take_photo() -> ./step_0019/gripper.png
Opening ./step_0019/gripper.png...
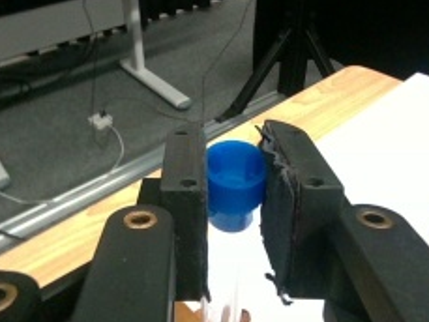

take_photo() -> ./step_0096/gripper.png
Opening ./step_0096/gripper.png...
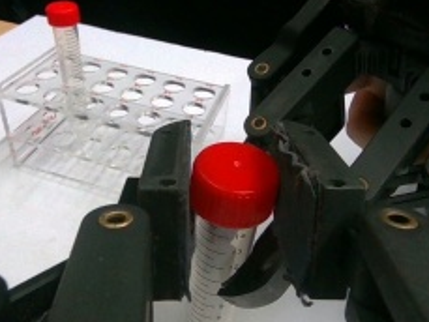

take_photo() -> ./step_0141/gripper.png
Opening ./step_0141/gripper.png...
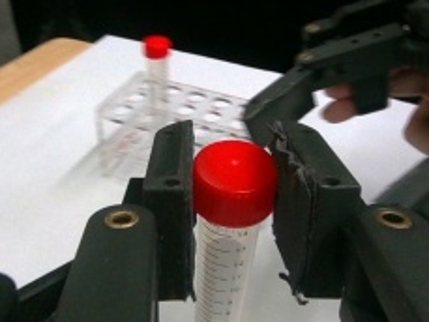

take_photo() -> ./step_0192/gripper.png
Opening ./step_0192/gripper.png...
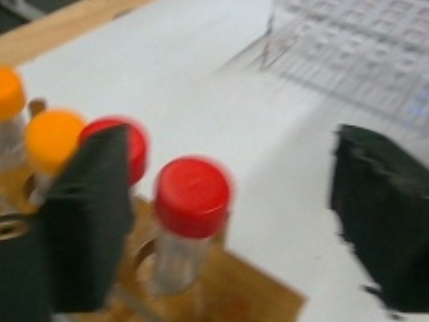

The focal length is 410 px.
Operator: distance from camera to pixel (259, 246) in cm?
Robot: It's roughly 25.1 cm from the lens.
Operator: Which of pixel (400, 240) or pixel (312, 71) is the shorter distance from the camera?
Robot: I'd say pixel (400, 240).
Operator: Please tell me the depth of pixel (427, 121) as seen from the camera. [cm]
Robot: Roughly 33.6 cm from the viewpoint.
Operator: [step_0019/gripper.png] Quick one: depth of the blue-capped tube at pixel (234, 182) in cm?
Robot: Looks like 9.4 cm.
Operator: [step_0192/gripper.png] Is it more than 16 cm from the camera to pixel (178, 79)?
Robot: yes
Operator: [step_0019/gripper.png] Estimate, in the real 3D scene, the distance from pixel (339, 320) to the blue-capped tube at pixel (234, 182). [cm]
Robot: Estimated: 3.6 cm.
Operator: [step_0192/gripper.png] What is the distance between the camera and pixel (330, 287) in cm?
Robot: I'd say 23.6 cm.
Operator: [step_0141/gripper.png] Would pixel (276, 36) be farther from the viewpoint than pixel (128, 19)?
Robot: no
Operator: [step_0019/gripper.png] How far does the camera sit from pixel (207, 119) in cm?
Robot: Pixel (207, 119) sits about 158.7 cm away.
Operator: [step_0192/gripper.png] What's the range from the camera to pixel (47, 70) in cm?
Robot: Looks like 36.3 cm.
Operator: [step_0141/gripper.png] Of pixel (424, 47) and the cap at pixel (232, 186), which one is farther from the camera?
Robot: Pixel (424, 47) is further.
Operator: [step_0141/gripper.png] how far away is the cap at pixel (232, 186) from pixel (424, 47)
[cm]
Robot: That's roughly 15.6 cm.
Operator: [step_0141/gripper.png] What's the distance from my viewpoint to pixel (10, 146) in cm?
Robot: It's roughly 40.0 cm from the lens.
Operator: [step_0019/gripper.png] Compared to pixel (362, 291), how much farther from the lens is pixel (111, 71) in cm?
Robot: It's 181.5 cm farther away.
